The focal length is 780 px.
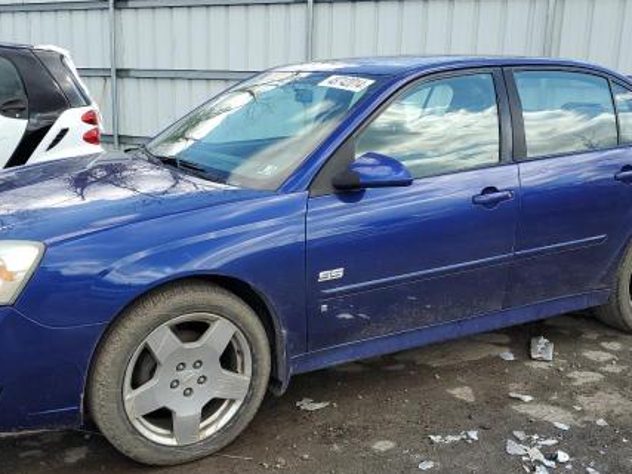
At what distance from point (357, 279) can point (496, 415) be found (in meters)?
0.93

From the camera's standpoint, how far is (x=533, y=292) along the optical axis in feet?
13.0

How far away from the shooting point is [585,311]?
4914 millimetres

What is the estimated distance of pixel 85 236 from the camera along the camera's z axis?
277 cm

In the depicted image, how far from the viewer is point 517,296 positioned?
3.89 m

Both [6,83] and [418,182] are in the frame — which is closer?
[418,182]

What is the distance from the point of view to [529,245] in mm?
3836

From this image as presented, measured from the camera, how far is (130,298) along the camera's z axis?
9.04ft

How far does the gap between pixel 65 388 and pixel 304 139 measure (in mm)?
1441

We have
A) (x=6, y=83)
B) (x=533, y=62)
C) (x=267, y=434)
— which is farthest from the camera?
(x=6, y=83)

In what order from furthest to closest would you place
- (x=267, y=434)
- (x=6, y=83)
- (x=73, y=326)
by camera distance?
(x=6, y=83)
(x=267, y=434)
(x=73, y=326)

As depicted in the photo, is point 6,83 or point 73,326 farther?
point 6,83

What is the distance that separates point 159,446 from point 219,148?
4.76 feet

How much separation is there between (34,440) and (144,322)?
2.86 ft

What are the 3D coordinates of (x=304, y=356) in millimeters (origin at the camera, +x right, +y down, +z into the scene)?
(-50, 502, 3263)

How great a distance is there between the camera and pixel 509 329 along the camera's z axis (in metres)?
4.69

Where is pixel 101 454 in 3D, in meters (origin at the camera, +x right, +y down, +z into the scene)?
(-0.87, 0.88, 3.10)

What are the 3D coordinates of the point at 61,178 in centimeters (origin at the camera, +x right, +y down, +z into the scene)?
(-114, -26, 348)

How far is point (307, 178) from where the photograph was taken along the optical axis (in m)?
3.22

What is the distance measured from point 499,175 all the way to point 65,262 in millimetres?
2060

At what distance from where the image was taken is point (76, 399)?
275 centimetres

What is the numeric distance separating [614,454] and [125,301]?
6.73 feet

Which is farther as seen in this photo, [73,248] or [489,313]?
[489,313]
